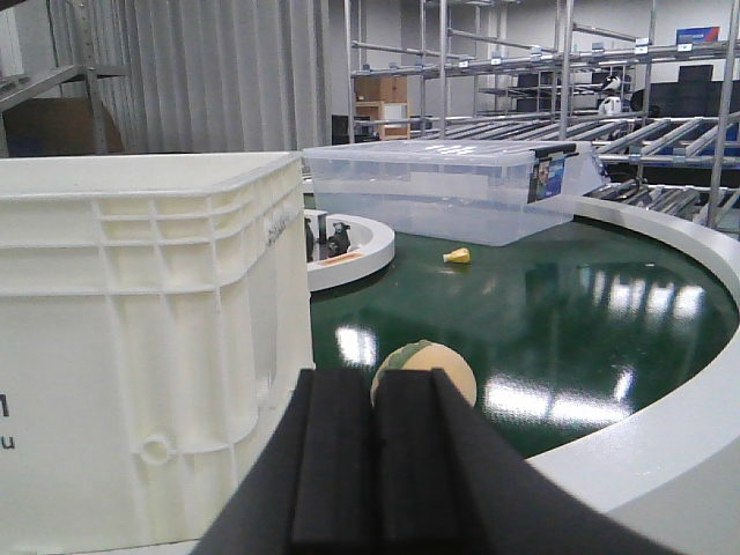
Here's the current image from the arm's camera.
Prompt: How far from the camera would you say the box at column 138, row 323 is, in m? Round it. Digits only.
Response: 0.31

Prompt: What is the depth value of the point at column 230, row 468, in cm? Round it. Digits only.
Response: 34

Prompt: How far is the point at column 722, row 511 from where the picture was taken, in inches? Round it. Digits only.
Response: 14

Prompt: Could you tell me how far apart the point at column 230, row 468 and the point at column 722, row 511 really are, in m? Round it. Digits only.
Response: 0.31

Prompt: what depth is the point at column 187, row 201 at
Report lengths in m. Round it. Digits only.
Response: 0.29

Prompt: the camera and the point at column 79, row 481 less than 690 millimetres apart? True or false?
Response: True.

